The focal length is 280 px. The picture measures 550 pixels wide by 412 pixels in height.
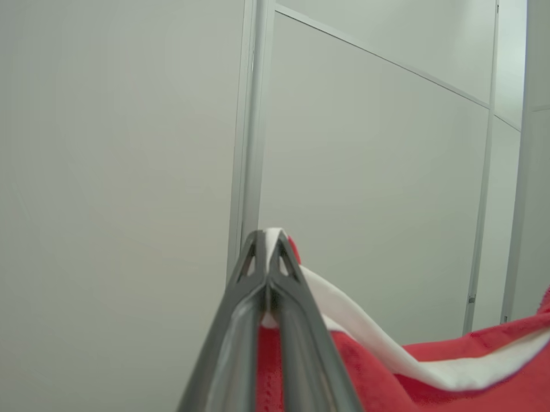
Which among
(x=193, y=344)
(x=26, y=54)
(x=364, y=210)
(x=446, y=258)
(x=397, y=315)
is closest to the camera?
(x=26, y=54)

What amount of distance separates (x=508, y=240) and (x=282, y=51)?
3.984 ft

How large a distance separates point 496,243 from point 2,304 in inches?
59.37

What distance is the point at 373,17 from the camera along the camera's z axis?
0.73m

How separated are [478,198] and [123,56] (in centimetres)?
130.0

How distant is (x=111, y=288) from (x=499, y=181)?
4.475 feet

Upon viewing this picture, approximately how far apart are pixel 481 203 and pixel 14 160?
55.85 inches

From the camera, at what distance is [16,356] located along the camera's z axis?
0.41m

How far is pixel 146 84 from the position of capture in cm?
46.2

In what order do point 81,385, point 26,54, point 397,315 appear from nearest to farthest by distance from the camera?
1. point 26,54
2. point 81,385
3. point 397,315

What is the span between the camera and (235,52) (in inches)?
21.40

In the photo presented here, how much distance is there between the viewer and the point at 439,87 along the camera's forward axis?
36.74 inches

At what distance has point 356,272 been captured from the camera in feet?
2.64

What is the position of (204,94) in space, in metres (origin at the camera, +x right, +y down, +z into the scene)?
(-0.131, -0.209, 0.520)

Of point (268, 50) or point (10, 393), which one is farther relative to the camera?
point (268, 50)

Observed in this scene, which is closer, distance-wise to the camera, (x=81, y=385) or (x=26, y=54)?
(x=26, y=54)

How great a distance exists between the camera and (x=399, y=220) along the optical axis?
34.68 inches

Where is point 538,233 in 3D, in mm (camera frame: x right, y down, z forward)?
(975, 104, 1024)

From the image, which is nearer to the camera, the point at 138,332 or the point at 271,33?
the point at 138,332

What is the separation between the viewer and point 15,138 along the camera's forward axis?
38.3 cm

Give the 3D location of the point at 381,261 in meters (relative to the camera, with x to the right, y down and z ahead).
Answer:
(0.321, 0.168, 0.856)

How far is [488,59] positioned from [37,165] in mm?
1490

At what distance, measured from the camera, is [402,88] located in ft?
2.73
